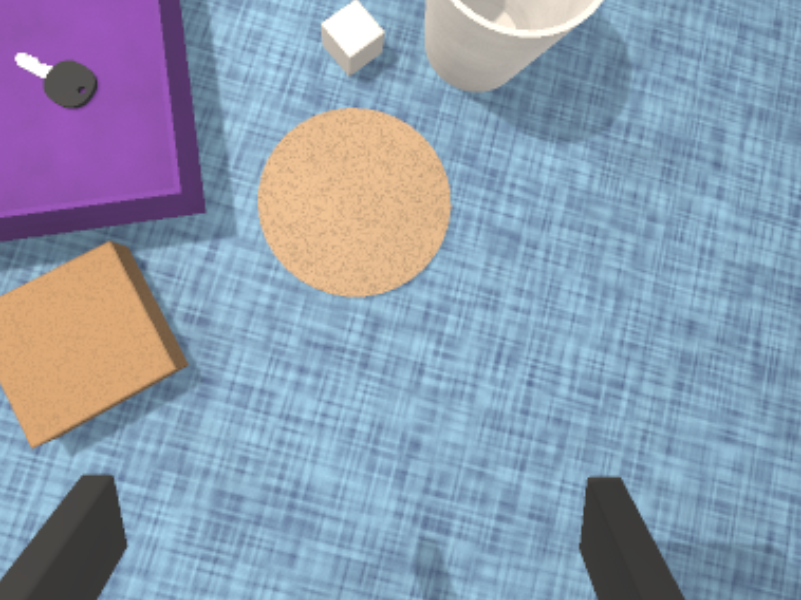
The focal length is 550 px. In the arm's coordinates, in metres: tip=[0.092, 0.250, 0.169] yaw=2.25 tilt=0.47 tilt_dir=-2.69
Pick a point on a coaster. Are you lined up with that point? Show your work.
Coaster: at (354, 201)
Where the gripper would land: (342, 386)
Offset right in the image ≈ 0.005 m
Offset up in the image ≈ 0.096 m
Image right, in the arm's axes = (cos(yaw), sin(yaw)) = (cos(2.25), sin(2.25)) = (-0.628, 0.778)
Image up, in the arm's axes = (-sin(yaw), cos(yaw)) = (-0.778, -0.628)
Move = offset right × image right + offset up × image up = 0.005 × (-0.628, 0.778) + 0.096 × (-0.778, -0.628) = (-0.078, -0.056) m
New position = tip + move = (0.092, 0.250) + (-0.078, -0.056) = (0.014, 0.194) m
Distance to move = √((-0.078)² + (-0.056)²) = 0.096 m
Lined up (within 0.02 m)? 0.096 ≥ 0.02, so no
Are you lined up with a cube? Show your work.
Cube: at (351, 36)
Where the gripper would land: (342, 386)
Offset right in the image ≈ 0.002 m
Offset up in the image ≈ 0.179 m
Image right, in the arm's axes = (cos(yaw), sin(yaw)) = (cos(2.25), sin(2.25)) = (-0.628, 0.778)
Image up, in the arm's axes = (-sin(yaw), cos(yaw)) = (-0.778, -0.628)
Move = offset right × image right + offset up × image up = 0.002 × (-0.628, 0.778) + 0.179 × (-0.778, -0.628) = (-0.141, -0.111) m
New position = tip + move = (0.092, 0.250) + (-0.141, -0.111) = (-0.049, 0.139) m
Distance to move = √((-0.141)² + (-0.111)²) = 0.179 m
Lined up (within 0.02 m)? 0.179 ≥ 0.02, so no
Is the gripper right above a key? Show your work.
Key: at (62, 81)
Where the gripper would land: (342, 386)
Offset right in the image ≈ -0.147 m
Offset up in the image ≈ 0.156 m
Image right, in the arm's axes = (cos(yaw), sin(yaw)) = (cos(2.25), sin(2.25)) = (-0.628, 0.778)
Image up, in the arm's axes = (-sin(yaw), cos(yaw)) = (-0.778, -0.628)
Move = offset right × image right + offset up × image up = -0.147 × (-0.628, 0.778) + 0.156 × (-0.778, -0.628) = (-0.029, -0.212) m
New position = tip + move = (0.092, 0.250) + (-0.029, -0.212) = (0.063, 0.038) m
Distance to move = √((-0.029)² + (-0.212)²) = 0.214 m
Lined up (within 0.02 m)? 0.214 ≥ 0.02, so no
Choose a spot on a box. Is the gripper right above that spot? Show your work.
Box: at (77, 341)
Where the gripper would land: (342, 386)
Offset right in the image ≈ -0.121 m
Offset up in the image ≈ 0.024 m
Image right, in the arm's axes = (cos(yaw), sin(yaw)) = (cos(2.25), sin(2.25)) = (-0.628, 0.778)
Image up, in the arm's axes = (-sin(yaw), cos(yaw)) = (-0.778, -0.628)
Move = offset right × image right + offset up × image up = -0.121 × (-0.628, 0.778) + 0.024 × (-0.778, -0.628) = (0.057, -0.109) m
New position = tip + move = (0.092, 0.250) + (0.057, -0.109) = (0.149, 0.141) m
Distance to move = √(0.057² + (-0.109)²) = 0.123 m
Lined up (within 0.02 m)? 0.123 ≥ 0.02, so no
